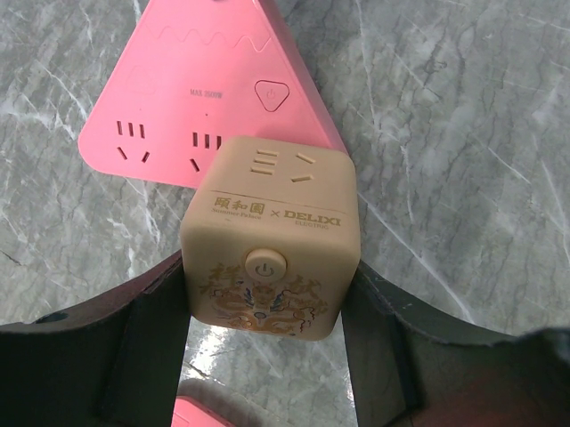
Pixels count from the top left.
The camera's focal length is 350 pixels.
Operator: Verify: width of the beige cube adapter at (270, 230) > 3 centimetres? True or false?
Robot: True
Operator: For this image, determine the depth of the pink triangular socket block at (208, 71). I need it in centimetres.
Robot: 16.3
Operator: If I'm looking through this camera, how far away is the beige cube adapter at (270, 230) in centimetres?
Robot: 10.5
